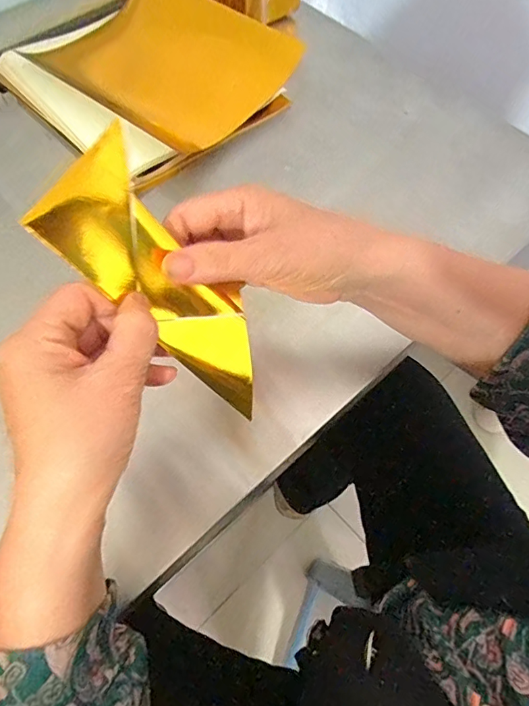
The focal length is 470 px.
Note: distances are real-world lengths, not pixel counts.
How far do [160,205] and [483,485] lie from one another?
1.617ft

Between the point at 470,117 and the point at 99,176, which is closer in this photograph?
the point at 99,176

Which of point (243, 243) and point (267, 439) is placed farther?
point (267, 439)

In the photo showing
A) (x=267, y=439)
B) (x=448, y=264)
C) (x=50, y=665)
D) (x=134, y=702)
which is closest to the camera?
(x=50, y=665)

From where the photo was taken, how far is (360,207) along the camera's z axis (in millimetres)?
515

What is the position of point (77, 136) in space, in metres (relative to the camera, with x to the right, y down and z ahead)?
(-0.189, -0.219, 0.479)

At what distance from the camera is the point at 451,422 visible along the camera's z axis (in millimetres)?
550

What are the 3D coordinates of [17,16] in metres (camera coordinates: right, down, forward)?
(-0.294, -0.400, 0.563)

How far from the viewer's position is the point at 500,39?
29.02 inches

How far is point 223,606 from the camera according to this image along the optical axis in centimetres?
99.8

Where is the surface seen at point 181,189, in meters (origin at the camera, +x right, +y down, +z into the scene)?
(-0.096, -0.189, 0.548)

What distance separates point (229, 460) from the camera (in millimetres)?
469

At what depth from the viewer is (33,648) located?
201 millimetres

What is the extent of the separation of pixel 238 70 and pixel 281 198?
29.1 centimetres

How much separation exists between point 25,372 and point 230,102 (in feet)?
1.323

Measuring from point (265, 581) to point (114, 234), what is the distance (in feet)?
3.114

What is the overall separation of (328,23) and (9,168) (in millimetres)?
422

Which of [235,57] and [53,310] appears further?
[235,57]

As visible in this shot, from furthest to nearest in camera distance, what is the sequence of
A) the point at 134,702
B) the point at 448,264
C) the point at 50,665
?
the point at 448,264, the point at 134,702, the point at 50,665

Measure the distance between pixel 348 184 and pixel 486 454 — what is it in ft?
1.112

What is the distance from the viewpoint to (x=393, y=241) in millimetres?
288

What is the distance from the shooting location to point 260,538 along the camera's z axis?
1034 millimetres

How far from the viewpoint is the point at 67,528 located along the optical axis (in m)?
0.214
